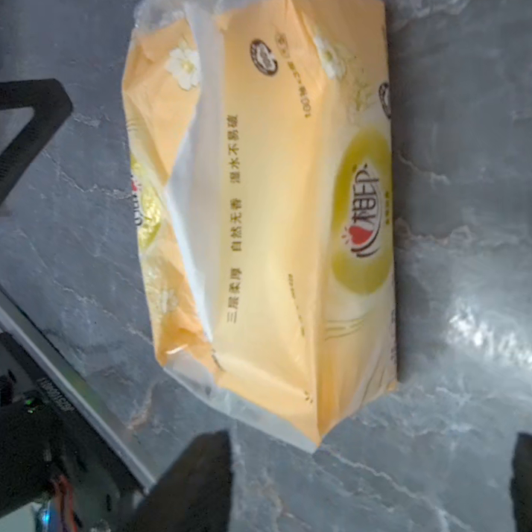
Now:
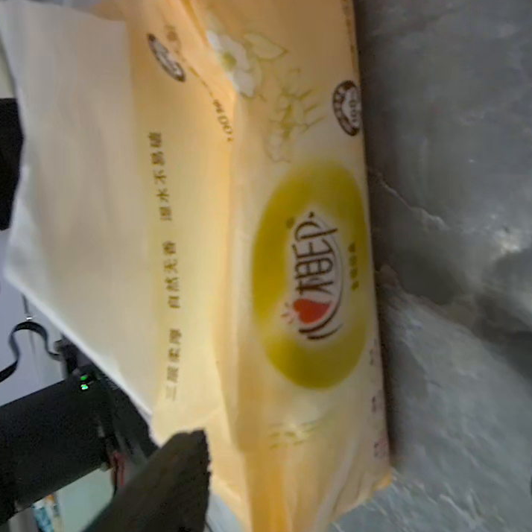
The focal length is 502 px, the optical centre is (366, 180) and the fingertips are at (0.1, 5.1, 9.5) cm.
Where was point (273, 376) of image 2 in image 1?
[333, 282]
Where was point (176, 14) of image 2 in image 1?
[290, 26]
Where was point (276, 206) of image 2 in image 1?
[349, 155]
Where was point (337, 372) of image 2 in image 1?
[373, 284]
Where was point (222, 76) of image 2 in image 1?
[319, 67]
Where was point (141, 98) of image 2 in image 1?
[230, 88]
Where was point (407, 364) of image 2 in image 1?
[412, 290]
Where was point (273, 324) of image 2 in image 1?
[336, 242]
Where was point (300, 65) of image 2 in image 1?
[363, 67]
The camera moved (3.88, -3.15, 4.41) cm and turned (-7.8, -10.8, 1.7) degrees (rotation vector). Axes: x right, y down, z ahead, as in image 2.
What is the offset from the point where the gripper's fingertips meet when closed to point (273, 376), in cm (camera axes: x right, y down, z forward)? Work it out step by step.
Same point in image 1: (333, 282)
Lens distortion: small
With the camera's turn undone = (333, 282) rotated by (7.8, 10.8, -1.7) degrees = (430, 212)
Disparity in y = 212 - 376 = -164 px
Pixels from centre = 212 - 180 = 32 px
Depth = (focal length × move down - pixels from centre × move ahead) / disparity = (502 × (-3.15) - 32 × 4.41) / (-164) = (-1581.3 - 141.12) / (-164) = -1722.42 / (-164) = 10.5 cm
Right of the camera ≈ -1.9 cm
Down from the camera ≈ 3.8 cm
From the fingertips = (right, down, depth) - fingertips = (-1.9, 3.8, 10.5) - (0.1, 5.1, 9.5) = (-2.0, -1.3, 1.0) cm
Would closing now pinch that exact spot? maybe
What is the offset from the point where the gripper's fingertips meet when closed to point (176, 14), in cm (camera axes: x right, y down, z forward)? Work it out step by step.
Same point in image 1: (290, 26)
Lens distortion: small
With the camera's turn undone = (290, 26) rotated by (7.8, 10.8, -1.7) degrees = (378, -49)
Disparity in x = 378 - 176 = 202 px
Pixels from centre = 378 - 366 = 12 px
Depth = (focal length × move right - pixels from centre × move ahead) / disparity = (502 × 3.88 - 12 × 4.41) / 202 = (1947.76 - 52.92) / 202 = 1894.84 / 202 = 9.4 cm
Right of the camera ≈ -3.6 cm
Down from the camera ≈ -2.9 cm
From the fingertips = (right, down, depth) - fingertips = (-3.6, -2.9, 9.4) - (0.1, 5.1, 9.5) = (-3.7, -8.0, -0.1) cm
Would closing now pinch that exact spot? no
